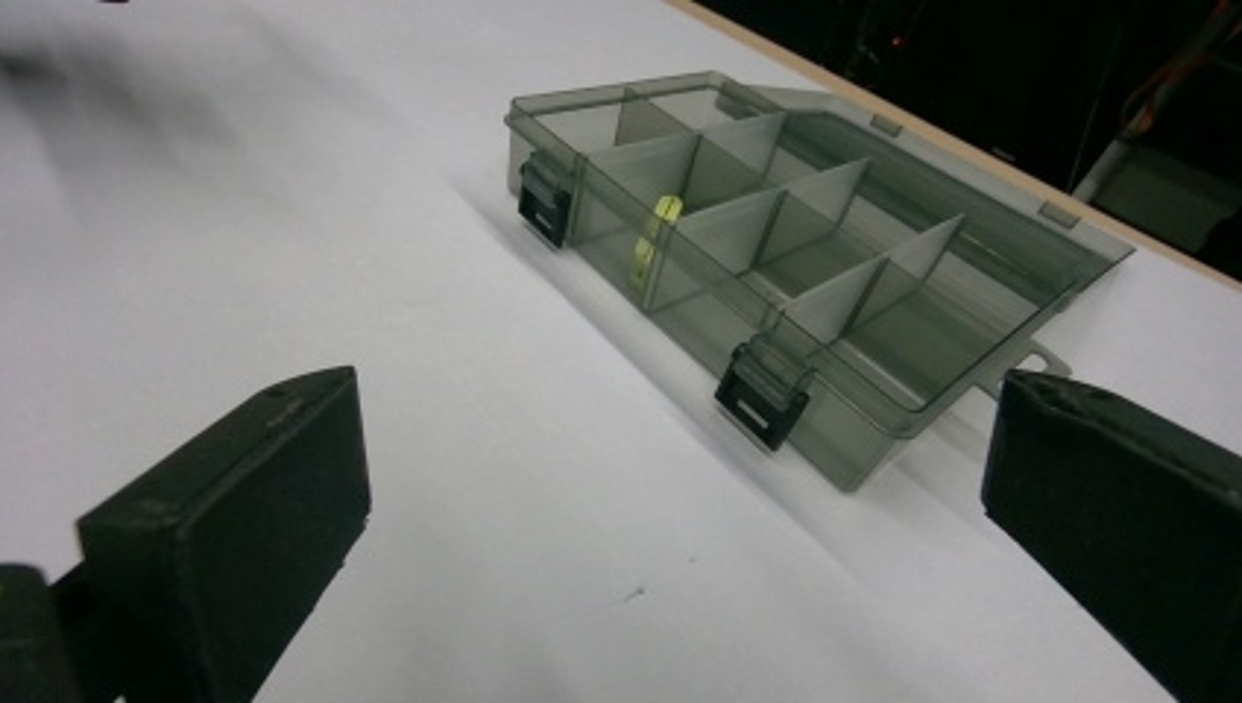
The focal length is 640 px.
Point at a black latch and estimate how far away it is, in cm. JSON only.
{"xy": [546, 197], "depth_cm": 24.6}
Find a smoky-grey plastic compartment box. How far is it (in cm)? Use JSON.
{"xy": [675, 153], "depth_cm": 26.8}
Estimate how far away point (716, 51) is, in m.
0.480
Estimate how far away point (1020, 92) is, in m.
1.572
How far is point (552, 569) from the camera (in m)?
0.164
